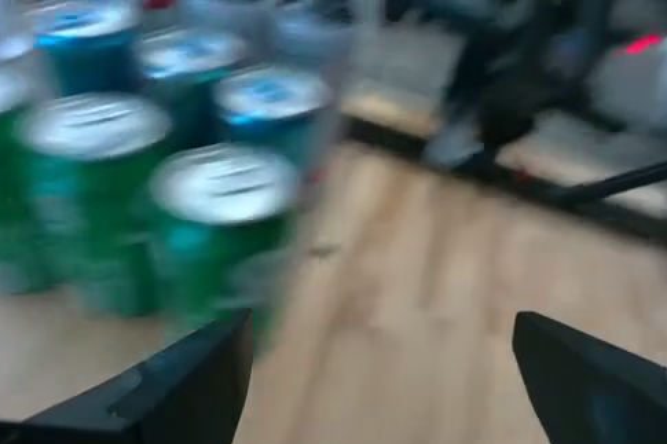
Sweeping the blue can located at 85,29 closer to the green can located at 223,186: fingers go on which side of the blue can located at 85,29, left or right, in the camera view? left
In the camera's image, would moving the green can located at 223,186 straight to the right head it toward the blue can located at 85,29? no
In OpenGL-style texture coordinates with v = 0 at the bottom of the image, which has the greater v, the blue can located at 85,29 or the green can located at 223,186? the blue can
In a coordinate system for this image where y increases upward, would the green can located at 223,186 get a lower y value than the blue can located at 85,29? yes
